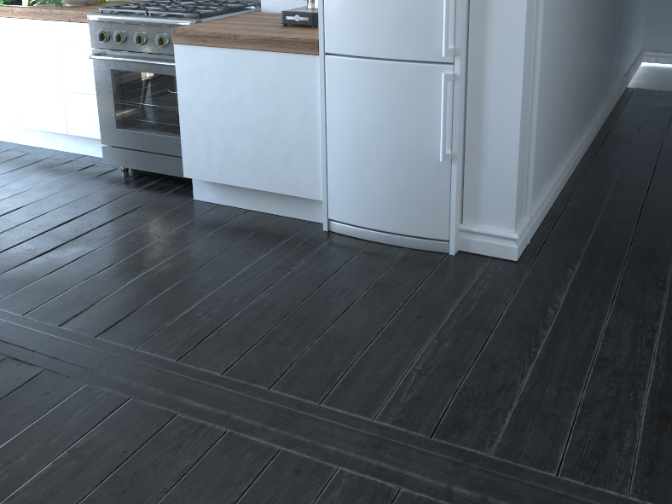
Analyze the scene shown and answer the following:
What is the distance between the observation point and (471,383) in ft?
7.78

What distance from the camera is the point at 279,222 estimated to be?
11.7ft

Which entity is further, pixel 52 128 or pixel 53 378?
pixel 52 128

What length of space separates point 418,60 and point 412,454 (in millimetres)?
1521

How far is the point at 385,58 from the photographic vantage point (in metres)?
2.95

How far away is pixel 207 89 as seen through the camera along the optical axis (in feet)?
11.3

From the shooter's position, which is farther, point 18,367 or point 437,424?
point 18,367

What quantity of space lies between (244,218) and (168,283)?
685 mm

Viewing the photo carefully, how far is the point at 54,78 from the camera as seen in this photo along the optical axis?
4347mm

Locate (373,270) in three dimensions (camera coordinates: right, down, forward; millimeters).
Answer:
(150, 73, 3073)

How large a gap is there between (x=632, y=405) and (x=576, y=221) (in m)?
1.39

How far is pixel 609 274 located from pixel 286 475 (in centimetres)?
162

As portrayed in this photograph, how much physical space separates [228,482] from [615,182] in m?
2.78

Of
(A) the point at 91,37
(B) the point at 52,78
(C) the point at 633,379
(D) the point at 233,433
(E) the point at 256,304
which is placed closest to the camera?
(D) the point at 233,433

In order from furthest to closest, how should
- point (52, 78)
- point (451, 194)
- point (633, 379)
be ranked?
point (52, 78) > point (451, 194) > point (633, 379)

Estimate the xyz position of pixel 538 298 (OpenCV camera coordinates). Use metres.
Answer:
(0.76, 0.17, 2.84)

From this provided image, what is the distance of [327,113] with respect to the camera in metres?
3.20

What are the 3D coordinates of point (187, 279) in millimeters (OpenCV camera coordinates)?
(-586, 102, 3040)

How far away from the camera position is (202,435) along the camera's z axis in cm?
219

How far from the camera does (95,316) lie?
2.79 m

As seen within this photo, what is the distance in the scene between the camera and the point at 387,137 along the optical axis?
309 cm

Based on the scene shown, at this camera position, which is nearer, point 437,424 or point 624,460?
point 624,460

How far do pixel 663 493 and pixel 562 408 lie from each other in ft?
1.22
